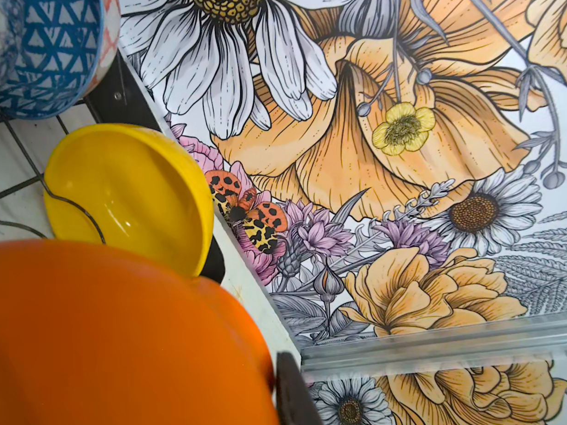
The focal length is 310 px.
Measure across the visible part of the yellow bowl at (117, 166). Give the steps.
Real size: about 10.2 cm
Opposite edges: (51, 155), (212, 221)
Size in pixels = sqrt((212 - 51)^2 + (221 - 155)^2) = 174 px
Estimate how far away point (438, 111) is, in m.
0.337
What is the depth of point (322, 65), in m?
0.335
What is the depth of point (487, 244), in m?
0.404
